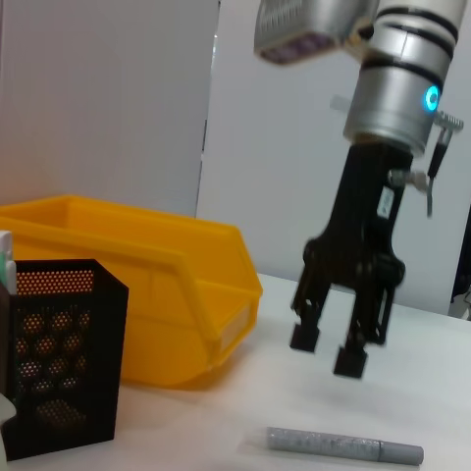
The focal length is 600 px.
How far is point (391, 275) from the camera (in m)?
0.422
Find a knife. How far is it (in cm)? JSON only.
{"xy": [344, 447], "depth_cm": 42.9}
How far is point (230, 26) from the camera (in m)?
0.861
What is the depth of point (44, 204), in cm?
57.1
